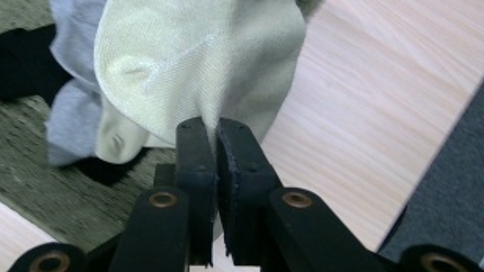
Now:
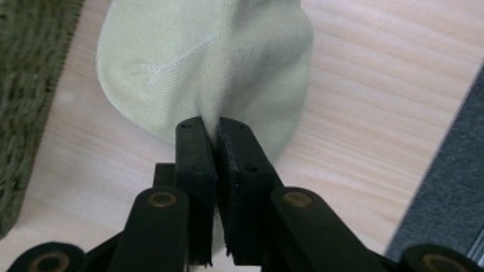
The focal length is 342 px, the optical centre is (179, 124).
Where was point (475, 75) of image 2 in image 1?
[395, 215]
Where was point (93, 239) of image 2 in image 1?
hidden
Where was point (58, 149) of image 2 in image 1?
hidden
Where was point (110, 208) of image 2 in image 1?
hidden
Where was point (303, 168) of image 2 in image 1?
hidden
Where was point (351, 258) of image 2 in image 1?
on the gripper
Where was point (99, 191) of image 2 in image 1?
hidden
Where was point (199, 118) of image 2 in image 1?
moved
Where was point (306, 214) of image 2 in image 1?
on the gripper
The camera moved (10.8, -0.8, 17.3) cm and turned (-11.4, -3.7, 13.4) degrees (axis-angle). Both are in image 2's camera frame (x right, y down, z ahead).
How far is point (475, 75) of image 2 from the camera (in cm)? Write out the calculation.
Same point in image 1: (395, 215)
Lens distortion: small
With the camera's turn undone = (395, 215) rotated by (11.4, 3.7, -13.4) degrees = (431, 92)
Parallax in x = 431 - 475 = -44 px
Pixels from centre = 431 - 179 = 252 px
Depth = (focal length · move right - pixels from centre · move ahead) / parallax = (342 · 10.8 - 252 · 17.3) / (-44) = (3693.6 - 4359.6) / (-44) = -666 / (-44) = 15.1 cm
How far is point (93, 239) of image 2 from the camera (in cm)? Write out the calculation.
Same point in image 1: hidden, so can't triangulate
Depth by eye ≈ 19.8 cm
